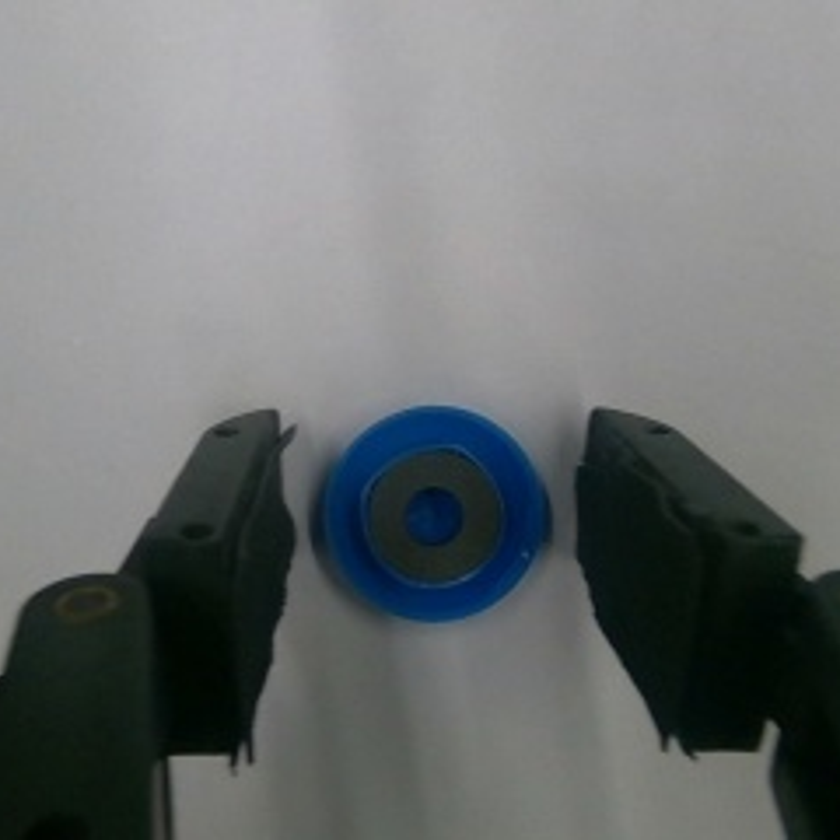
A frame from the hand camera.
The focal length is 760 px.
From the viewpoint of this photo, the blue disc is 4 in away.
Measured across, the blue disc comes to 1 in.
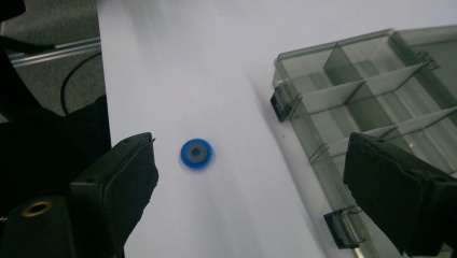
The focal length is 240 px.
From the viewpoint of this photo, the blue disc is 8 in away.
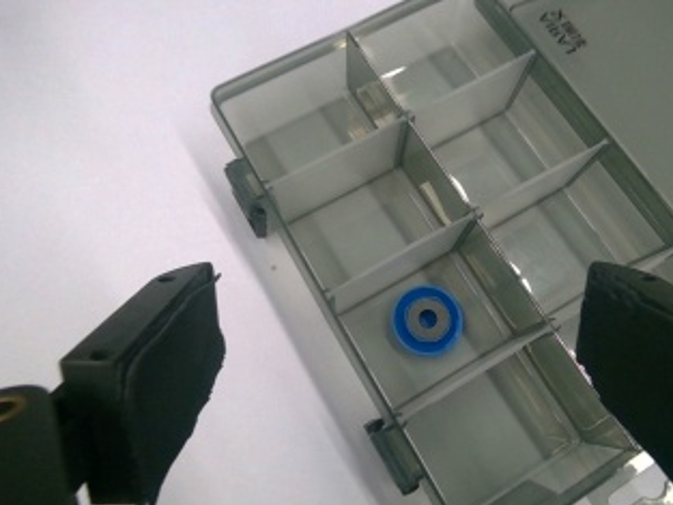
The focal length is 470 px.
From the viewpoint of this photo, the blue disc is 8 in away.
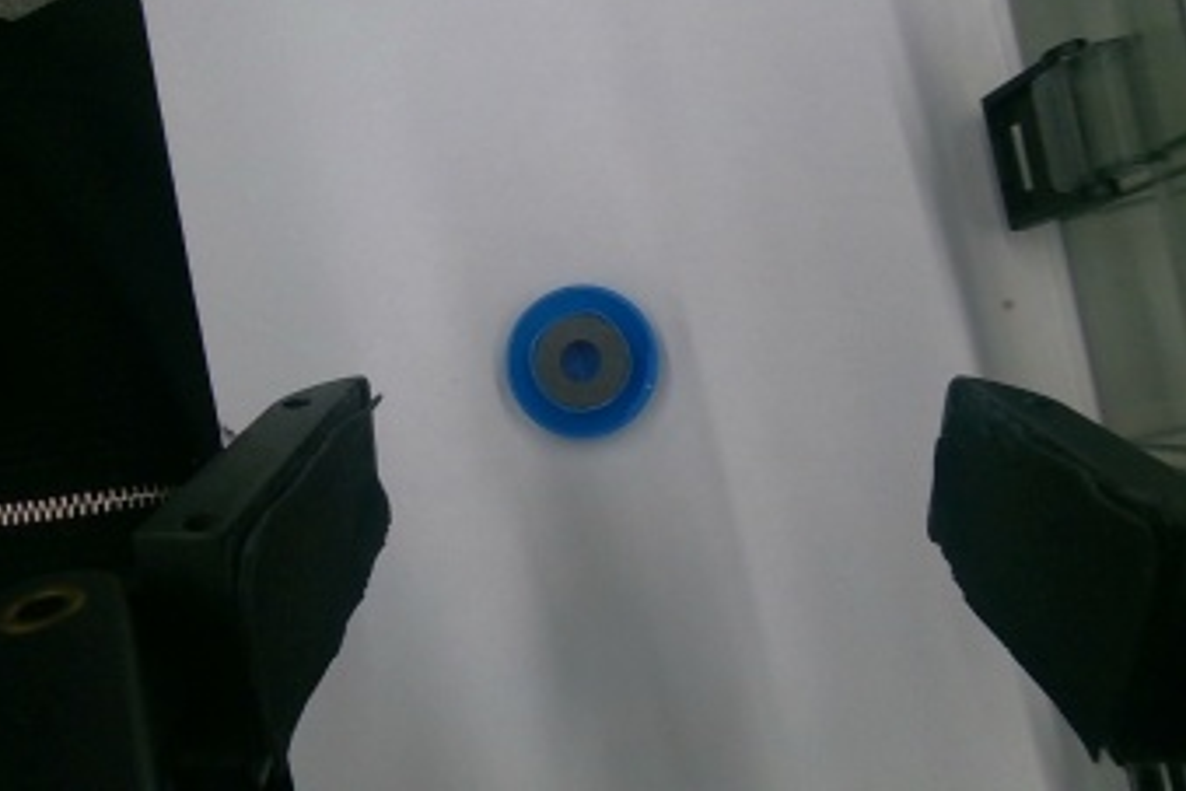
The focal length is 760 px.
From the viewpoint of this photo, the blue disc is 6 in away.
